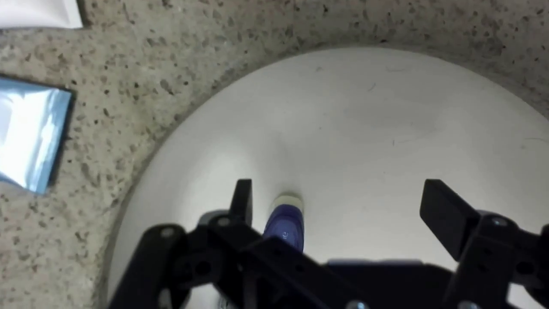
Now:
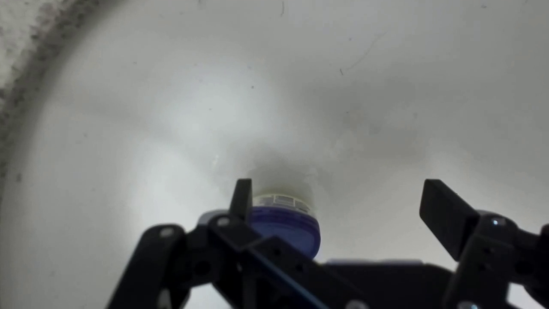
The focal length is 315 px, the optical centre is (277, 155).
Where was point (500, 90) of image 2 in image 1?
[506, 202]
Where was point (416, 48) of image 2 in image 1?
[458, 149]
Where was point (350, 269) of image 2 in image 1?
on the gripper
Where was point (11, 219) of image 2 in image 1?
[137, 193]
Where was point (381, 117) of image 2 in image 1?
[408, 187]
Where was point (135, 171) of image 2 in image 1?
[204, 162]
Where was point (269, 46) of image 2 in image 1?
[347, 108]
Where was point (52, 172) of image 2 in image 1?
[165, 161]
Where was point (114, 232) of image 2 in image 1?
[170, 202]
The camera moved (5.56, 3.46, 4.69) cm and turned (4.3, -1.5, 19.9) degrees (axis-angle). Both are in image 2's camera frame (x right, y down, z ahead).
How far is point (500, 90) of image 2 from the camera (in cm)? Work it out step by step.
Same point in image 1: (506, 202)
Lens distortion: small
Corrected for the turn = (506, 202) rotated by (-4.3, 1.5, -19.9) degrees = (526, 142)
Shift in y = 142 − 90 = 52 px
Pixels from centre = 142 − 155 = -13 px
Depth = (focal length × move down − pixels from centre × move ahead) ÷ shift = (315 × 3.46 − (-13) × 4.69) ÷ 52 = (1089.9 − (-60.97)) ÷ 52 = 1150.87 ÷ 52 = 22.1 cm
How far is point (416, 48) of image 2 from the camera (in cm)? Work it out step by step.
Same point in image 1: (458, 149)
Lens distortion: small
Corrected for the turn = (458, 149) rotated by (-4.3, 1.5, -19.9) degrees = (459, 109)
Shift in y = 109 − 48 = 61 px
Pixels from centre = 109 − 155 = -46 px
Depth = (focal length × move down − pixels from centre × move ahead) ÷ shift = (315 × 3.46 − (-46) × 4.69) ÷ 61 = (1089.9 − (-215.74)) ÷ 61 = 1305.64 ÷ 61 = 21.4 cm
